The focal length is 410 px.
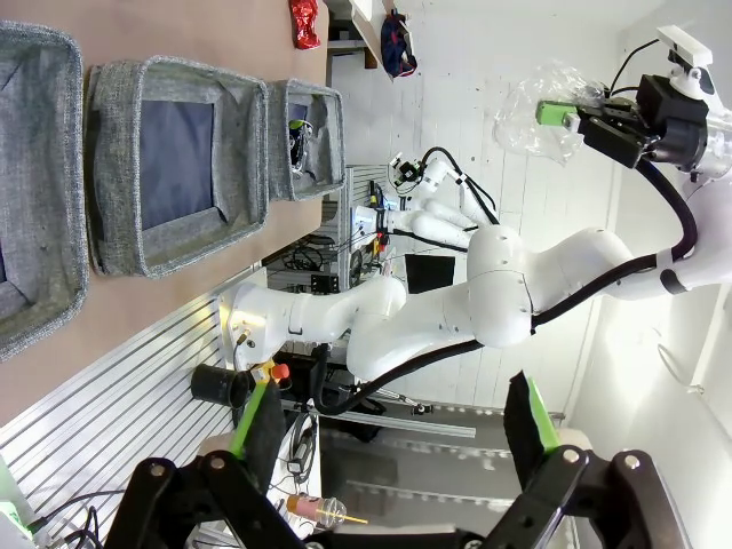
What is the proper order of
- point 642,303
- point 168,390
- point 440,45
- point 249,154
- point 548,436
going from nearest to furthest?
point 548,436, point 249,154, point 168,390, point 642,303, point 440,45

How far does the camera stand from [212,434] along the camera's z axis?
0.877 metres

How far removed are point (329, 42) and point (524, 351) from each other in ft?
10.296

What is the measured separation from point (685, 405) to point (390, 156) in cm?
302.6

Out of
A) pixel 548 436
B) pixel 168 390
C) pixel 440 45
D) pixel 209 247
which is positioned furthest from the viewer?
pixel 440 45

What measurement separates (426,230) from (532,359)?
218.5cm

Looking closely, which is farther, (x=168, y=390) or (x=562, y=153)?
(x=168, y=390)

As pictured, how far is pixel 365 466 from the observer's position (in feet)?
11.060

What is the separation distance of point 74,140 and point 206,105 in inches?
12.30

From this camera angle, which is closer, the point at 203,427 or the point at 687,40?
the point at 687,40

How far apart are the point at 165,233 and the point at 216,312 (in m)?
0.441

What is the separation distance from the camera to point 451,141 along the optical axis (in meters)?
3.438

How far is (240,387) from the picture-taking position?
0.830m

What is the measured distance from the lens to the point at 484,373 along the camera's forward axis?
150.88 inches

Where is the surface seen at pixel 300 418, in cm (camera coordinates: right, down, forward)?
(-20.7, 41.0, 118.4)

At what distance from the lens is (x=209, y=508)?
0.301 feet

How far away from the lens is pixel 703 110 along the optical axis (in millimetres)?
287

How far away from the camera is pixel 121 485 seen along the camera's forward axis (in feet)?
1.877

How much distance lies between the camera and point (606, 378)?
2.945 m

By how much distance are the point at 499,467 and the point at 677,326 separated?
1.967 m

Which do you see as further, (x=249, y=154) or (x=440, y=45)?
(x=440, y=45)

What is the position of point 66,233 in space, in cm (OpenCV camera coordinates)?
(-24.3, -3.8, 27.0)

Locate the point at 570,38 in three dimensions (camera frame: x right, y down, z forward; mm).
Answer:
(1758, -2126, 2912)
